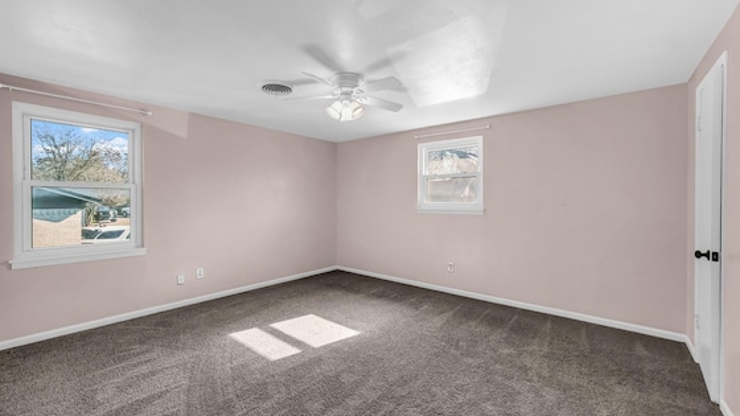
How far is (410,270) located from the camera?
199 inches

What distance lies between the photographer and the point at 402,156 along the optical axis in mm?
5091

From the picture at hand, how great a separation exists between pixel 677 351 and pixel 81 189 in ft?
18.1

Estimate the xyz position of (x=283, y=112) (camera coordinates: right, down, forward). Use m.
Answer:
(-1.04, -1.13, 3.98)

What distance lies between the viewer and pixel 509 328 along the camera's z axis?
3.40 m

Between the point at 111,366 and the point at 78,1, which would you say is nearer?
the point at 78,1

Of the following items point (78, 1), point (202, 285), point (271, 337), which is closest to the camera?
point (78, 1)

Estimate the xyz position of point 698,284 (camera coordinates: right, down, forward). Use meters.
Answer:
(2.47, 0.58, 2.71)

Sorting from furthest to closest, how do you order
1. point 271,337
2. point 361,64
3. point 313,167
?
point 313,167 > point 271,337 > point 361,64

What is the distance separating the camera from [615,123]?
3.44 meters

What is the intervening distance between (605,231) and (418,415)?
8.92 ft

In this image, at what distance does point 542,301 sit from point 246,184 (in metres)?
3.90

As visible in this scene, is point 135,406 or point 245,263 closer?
point 135,406

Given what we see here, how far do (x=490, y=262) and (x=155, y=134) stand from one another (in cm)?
415

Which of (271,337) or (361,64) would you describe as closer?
(361,64)

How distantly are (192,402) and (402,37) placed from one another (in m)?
2.66

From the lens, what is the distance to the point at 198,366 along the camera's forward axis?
251 cm

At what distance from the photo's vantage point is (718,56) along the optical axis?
7.52 feet

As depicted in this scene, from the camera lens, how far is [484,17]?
1995 millimetres

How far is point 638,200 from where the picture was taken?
132 inches

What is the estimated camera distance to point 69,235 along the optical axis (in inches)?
122

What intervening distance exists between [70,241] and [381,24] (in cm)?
343

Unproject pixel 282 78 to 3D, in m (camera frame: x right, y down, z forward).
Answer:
(-0.75, -1.10, 2.85)
